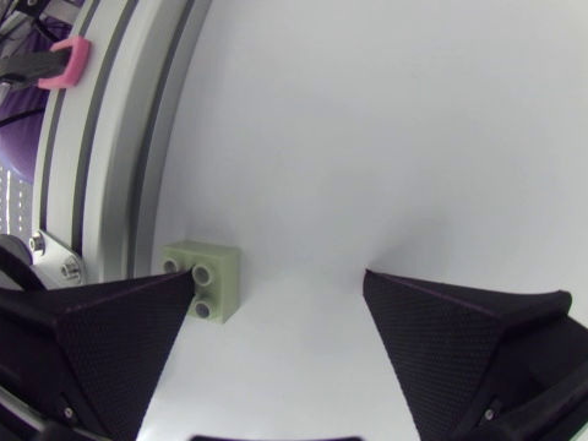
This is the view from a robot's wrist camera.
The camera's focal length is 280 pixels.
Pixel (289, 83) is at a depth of 11.6 cm.
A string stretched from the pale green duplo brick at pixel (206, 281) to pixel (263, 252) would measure 3.0 cm.
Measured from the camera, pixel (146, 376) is 6.4 cm away.
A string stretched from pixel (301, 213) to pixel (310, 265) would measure 2.3 cm.
